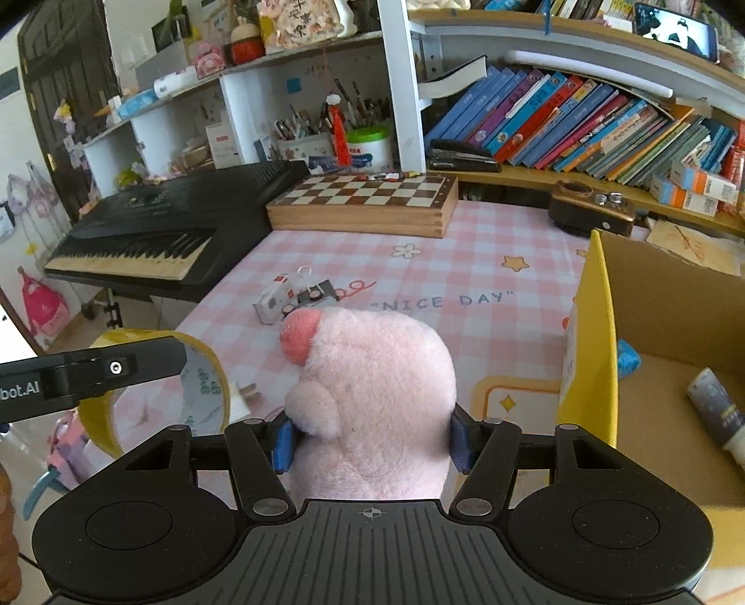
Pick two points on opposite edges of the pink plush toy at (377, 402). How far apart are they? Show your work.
Real size: about 5.7 cm
Endpoints: (285, 406), (456, 400)
Size in pixels = sqrt((456 - 285)^2 + (406 - 400)^2) = 171 px
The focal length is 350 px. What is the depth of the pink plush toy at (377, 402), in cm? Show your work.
Depth = focal length * real size / size in pixels = 350 * 5.7 / 171 = 11.7 cm
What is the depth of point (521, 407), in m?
0.261
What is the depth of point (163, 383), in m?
0.329
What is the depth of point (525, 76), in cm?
44.7
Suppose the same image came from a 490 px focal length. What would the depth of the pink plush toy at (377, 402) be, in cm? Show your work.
Depth = focal length * real size / size in pixels = 490 * 5.7 / 171 = 16.3 cm
